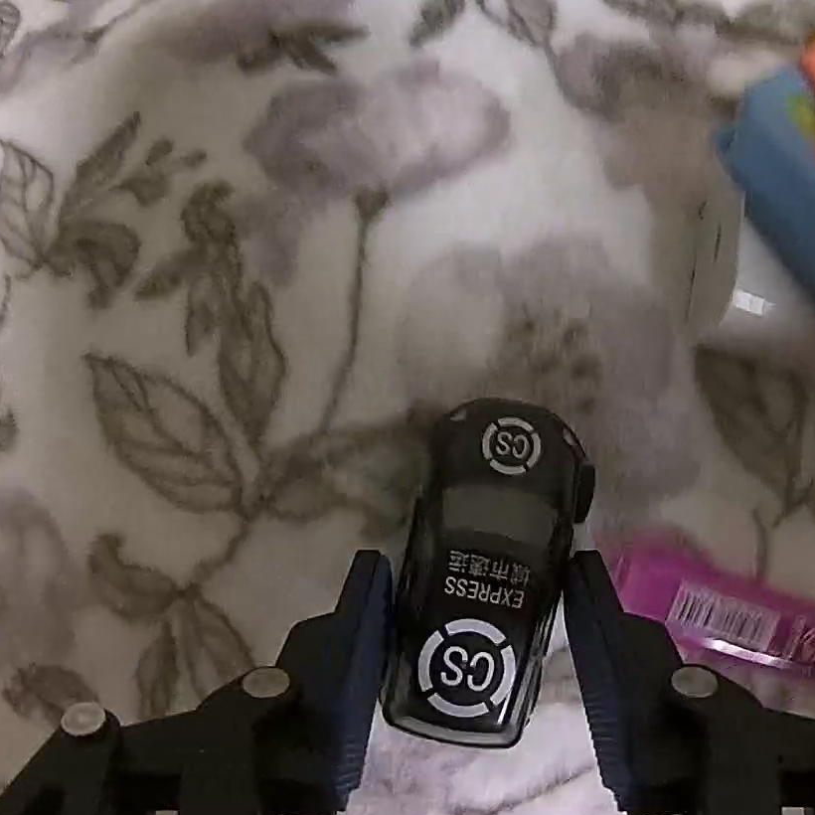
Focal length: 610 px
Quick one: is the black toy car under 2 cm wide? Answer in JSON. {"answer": false}
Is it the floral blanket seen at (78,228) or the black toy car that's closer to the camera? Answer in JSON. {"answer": "black toy car"}
